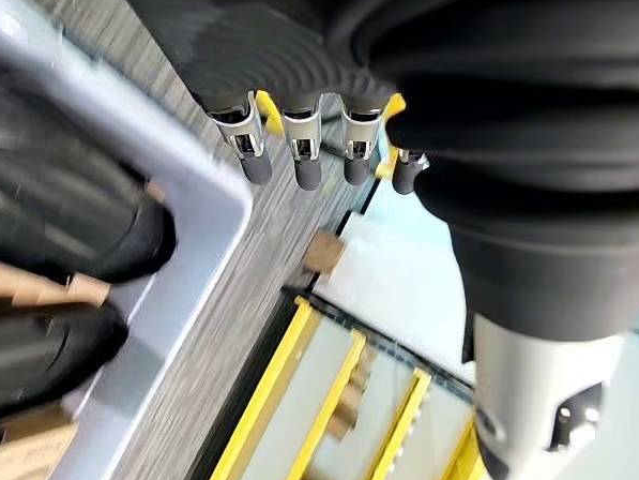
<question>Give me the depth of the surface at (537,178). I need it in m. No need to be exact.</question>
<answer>0.05 metres</answer>
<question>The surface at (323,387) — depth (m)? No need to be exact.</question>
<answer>1.43 metres</answer>
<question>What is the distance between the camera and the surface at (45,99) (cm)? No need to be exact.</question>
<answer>31 centimetres</answer>
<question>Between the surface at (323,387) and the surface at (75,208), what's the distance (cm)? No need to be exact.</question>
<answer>129 centimetres</answer>
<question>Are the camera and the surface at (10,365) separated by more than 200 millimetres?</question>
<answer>Yes</answer>
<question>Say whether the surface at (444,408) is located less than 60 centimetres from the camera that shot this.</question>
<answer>No</answer>
